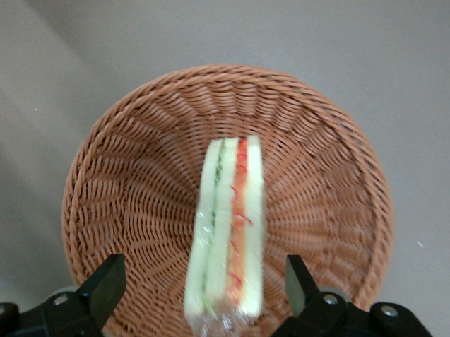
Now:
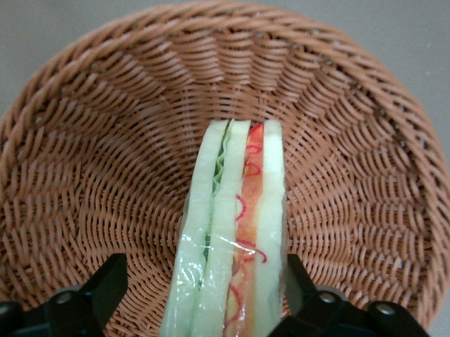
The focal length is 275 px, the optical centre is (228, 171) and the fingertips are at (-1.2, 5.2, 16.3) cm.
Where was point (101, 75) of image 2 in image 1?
[136, 118]
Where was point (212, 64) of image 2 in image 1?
[208, 102]
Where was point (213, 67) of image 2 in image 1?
[209, 104]
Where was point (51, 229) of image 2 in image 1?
[106, 229]
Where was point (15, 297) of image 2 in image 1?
[88, 275]
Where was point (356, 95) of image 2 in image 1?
[306, 113]
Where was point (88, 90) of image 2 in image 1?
[128, 128]
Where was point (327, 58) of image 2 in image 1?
[281, 92]
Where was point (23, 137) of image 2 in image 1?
[90, 163]
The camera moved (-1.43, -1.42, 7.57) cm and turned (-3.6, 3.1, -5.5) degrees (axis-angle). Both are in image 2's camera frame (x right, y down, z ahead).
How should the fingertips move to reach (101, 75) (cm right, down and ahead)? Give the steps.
Same point in image 1: (136, 118)
Lens distortion: small, but the shift is too small to rely on once the turn is undone
Depth by eye ≈ 15.7 cm
Right of the camera = (x - centre x) · depth / focal length = (101 - 228) · 15.7 / 275 = -7.3 cm
Down from the camera = (y - centre y) · depth / focal length = (75 - 171) · 15.7 / 275 = -5.5 cm
From the fingertips = (right, down, depth) - fingertips = (-7.3, -5.5, 15.7) - (-1.2, 5.2, 16.3) = (-6.1, -10.7, -0.6) cm
Between the fingers? no
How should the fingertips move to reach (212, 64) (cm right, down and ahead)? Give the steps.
Same point in image 1: (208, 102)
Lens distortion: small
With the camera's turn undone = (208, 102) rotated by (3.6, -3.1, 5.5) degrees = (200, 81)
Disparity in y = 81 - 64 = 17 px
Pixels from centre = 81 - 171 = -90 px
Depth = (focal length · move down - pixels from centre · move ahead) / disparity = (275 · (-1.42) - (-90) · 7.57) / 17 = (-390.5 - (-681.3)) / 17 = 290.8 / 17 = 17.1 cm
Right of the camera = (x - centre x) · depth / focal length = (212 - 228) · 17.1 / 275 = -1.0 cm
Down from the camera = (y - centre y) · depth / focal length = (64 - 171) · 17.1 / 275 = -6.7 cm
From the fingertips = (right, down, depth) - fingertips = (-1.0, -6.7, 17.1) - (-1.2, 5.2, 16.3) = (0.2, -11.9, 0.8) cm
Between the fingers? no
